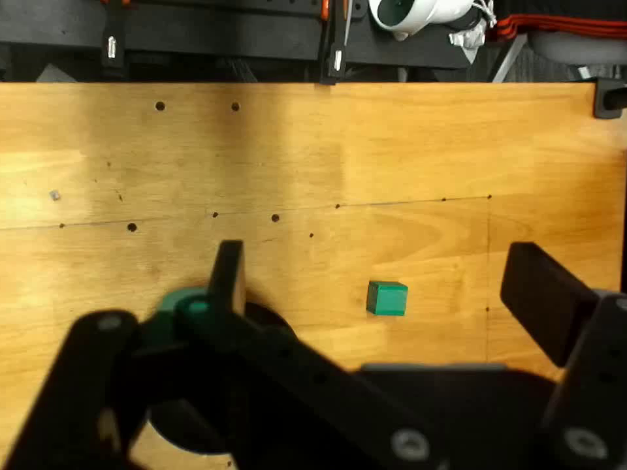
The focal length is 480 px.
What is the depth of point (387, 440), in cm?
6.7
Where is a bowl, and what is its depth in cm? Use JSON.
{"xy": [187, 427], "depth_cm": 49.9}
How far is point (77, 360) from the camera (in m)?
0.093
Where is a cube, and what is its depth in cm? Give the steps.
Position in the image: (388, 299)
Edge pixels: (367, 297), (407, 300)
Apparent size = √((407 - 367)² + (300 - 297)²) = 40 px
Physical size ≈ 5.3 cm
Distance = focal length × physical size / apparent size = 480 × 5.3 / 40 = 63.6 cm
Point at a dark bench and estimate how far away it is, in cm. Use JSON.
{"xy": [236, 32], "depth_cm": 57.5}
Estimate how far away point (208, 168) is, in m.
0.574
